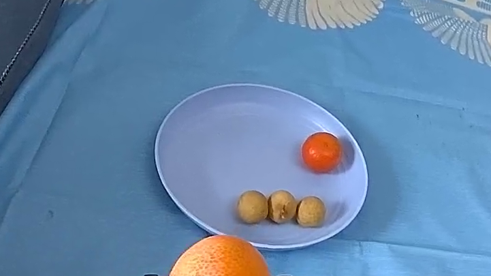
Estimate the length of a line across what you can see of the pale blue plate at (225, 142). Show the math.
Real size ≈ 19.7 cm
Edges: (157, 133), (364, 197)
Size in the image = √((364 - 157)² + (197 - 133)²) = 217 px
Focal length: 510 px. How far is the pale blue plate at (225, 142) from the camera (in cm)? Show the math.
Distance = focal length · real size / size in the image = 510 · 19.7 / 217 = 46.3 cm
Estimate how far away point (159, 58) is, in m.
0.559
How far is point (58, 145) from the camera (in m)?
0.462
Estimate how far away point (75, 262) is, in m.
0.387
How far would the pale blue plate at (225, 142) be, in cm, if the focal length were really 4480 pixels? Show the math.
Distance = focal length · real size / size in the image = 4480 · 19.7 / 217 = 406.7 cm
